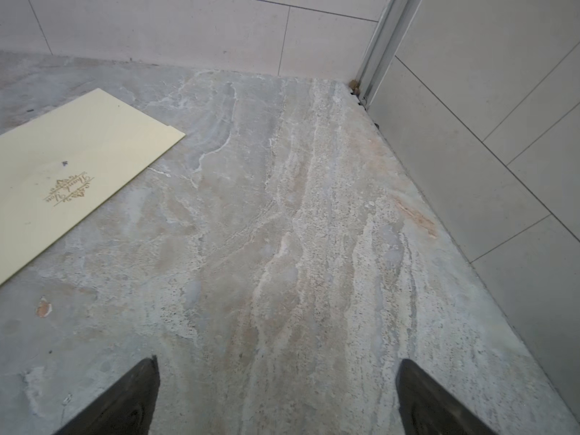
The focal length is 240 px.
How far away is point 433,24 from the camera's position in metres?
0.36

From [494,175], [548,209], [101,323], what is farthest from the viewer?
[494,175]

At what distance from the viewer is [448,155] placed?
1.123ft

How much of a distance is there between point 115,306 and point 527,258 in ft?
1.22

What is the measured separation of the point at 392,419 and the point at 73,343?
0.20m

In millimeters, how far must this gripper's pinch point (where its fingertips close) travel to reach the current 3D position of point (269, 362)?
70

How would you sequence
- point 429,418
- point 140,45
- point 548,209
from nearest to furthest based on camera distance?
point 429,418
point 548,209
point 140,45

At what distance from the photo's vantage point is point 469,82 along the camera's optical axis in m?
0.32

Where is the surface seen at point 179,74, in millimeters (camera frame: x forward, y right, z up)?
(326, -149, 177)

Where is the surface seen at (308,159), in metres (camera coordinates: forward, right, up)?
(0.285, 0.019, 0.060)

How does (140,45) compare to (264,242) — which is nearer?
(264,242)

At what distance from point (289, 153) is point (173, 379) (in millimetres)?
226

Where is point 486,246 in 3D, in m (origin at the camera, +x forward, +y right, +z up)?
(0.299, 0.224, -0.032)

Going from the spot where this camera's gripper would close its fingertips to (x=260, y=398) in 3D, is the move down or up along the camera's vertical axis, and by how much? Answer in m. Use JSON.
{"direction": "down", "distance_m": 0.045}

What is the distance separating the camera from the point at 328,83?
41.0cm

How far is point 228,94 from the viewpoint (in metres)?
0.33

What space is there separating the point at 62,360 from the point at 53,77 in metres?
0.30

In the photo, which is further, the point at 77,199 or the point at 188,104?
the point at 188,104

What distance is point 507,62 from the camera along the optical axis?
0.929ft

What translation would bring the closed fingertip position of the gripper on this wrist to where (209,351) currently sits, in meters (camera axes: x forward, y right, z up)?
(0.057, -0.043, -0.023)

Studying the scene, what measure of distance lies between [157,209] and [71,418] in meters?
0.13

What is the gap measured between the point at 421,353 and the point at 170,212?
222 millimetres

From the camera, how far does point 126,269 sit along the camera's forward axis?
6.40 inches

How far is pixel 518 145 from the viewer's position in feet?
0.90

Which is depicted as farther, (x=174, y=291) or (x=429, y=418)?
(x=174, y=291)

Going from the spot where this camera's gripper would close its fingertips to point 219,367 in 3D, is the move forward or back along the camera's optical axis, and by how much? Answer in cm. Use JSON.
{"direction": "forward", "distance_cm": 5.3}

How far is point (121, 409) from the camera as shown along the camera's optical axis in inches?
2.43
